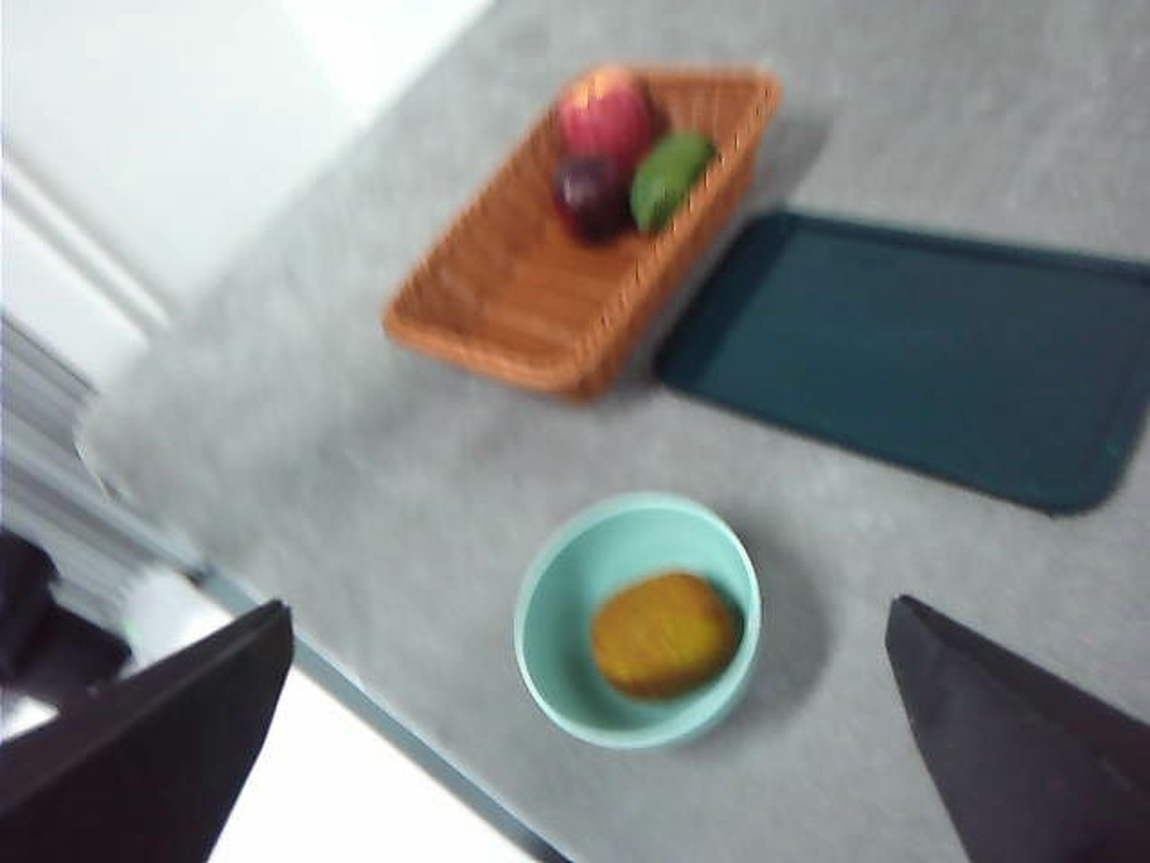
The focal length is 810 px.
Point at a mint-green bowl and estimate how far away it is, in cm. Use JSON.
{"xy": [633, 538], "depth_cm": 42.9}
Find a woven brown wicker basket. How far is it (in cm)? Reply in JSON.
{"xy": [529, 306], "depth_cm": 61.0}
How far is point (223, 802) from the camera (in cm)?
10.5
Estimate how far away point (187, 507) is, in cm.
63.3
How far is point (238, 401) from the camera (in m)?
0.690
